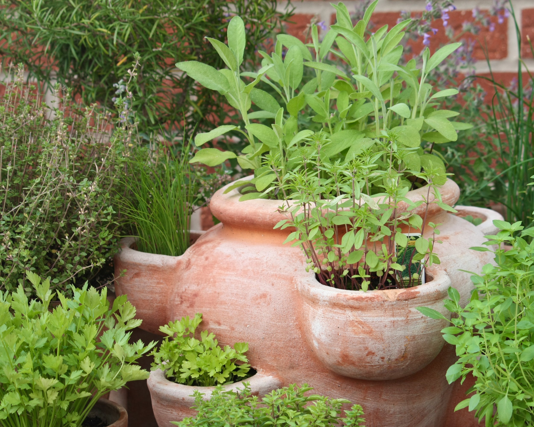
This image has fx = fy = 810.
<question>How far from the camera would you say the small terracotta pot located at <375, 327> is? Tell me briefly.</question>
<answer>The small terracotta pot located at <375, 327> appears at a camera distance of 79.3 centimetres.</answer>
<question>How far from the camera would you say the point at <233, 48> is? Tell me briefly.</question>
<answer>The point at <233, 48> appears at a camera distance of 93.0 centimetres.</answer>
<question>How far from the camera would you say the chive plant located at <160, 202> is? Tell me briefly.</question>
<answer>The chive plant located at <160, 202> appears at a camera distance of 97.8 centimetres.</answer>
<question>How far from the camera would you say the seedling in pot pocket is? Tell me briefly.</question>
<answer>The seedling in pot pocket appears at a camera distance of 85.6 centimetres.</answer>
